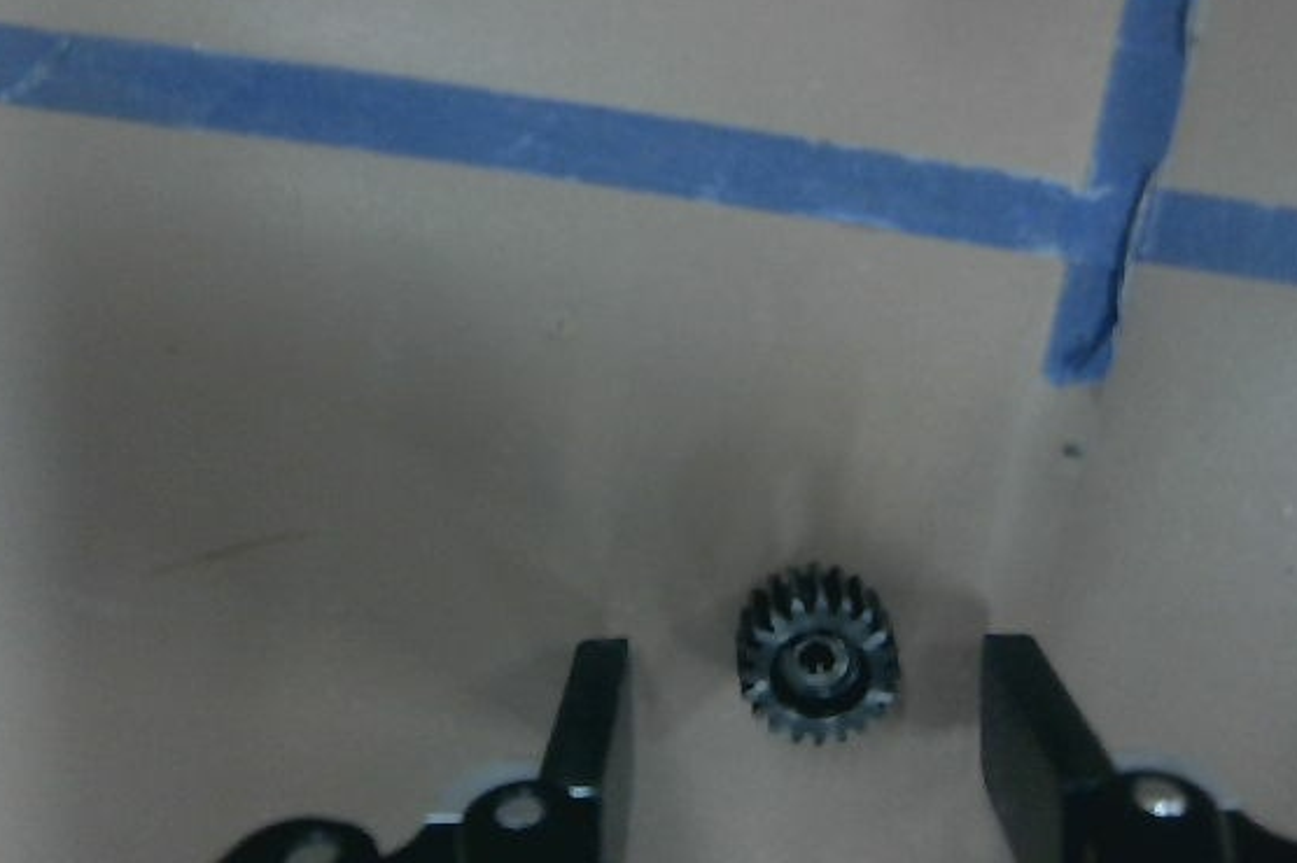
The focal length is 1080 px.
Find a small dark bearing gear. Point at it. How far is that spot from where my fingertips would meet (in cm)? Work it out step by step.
Where the fingertips would meet: pixel (803, 694), depth: about 16.0 cm
Small dark bearing gear: pixel (819, 663), depth: about 15.0 cm
Forward = object depth - fingertip depth = 15.0 - 16.0 = -1.0 cm
Right of the fingertips: about 0.1 cm
Down from the fingertips: about -0.8 cm
Straight-line distance = sqrt(forward^2 + right^2 + down^2) = sqrt((-1.0)^2 + 0.1^2 + (-0.8)^2) = 1.3 cm
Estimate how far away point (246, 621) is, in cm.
15.3
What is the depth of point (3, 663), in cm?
15.4
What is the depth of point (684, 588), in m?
0.153
